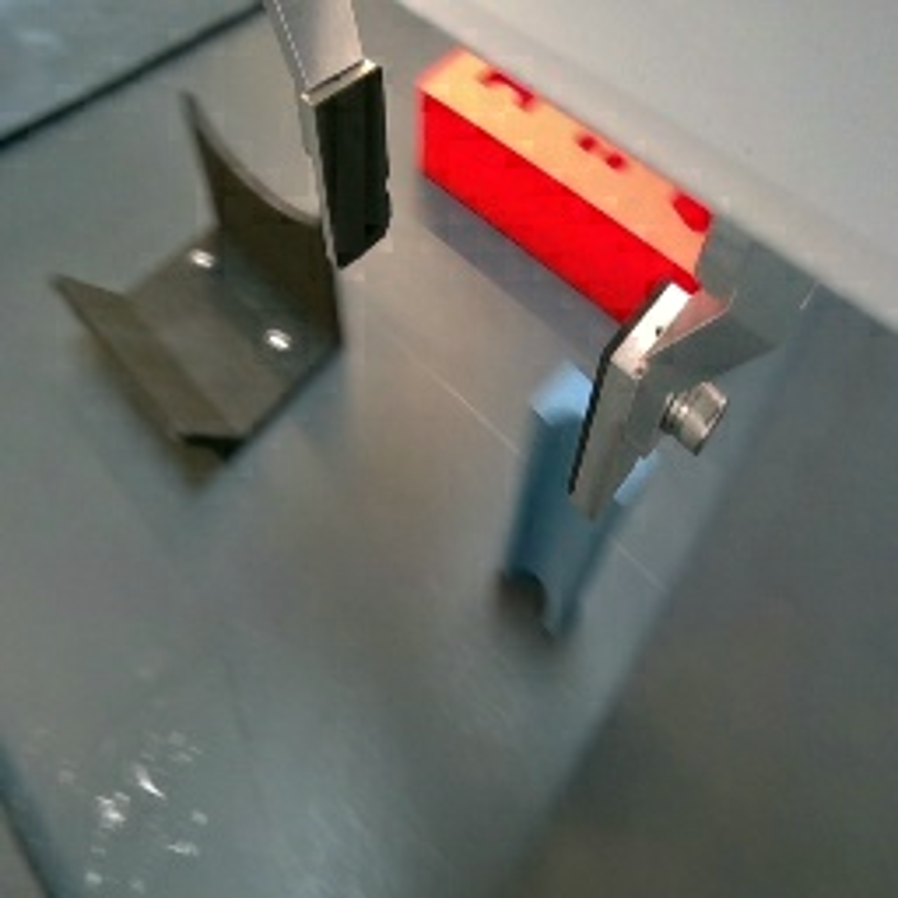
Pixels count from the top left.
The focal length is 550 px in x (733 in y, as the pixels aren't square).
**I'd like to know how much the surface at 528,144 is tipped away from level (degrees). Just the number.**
2

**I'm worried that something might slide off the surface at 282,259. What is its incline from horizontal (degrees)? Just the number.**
89

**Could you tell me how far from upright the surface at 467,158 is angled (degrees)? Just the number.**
1

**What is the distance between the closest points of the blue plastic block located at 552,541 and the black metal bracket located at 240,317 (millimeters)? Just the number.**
135

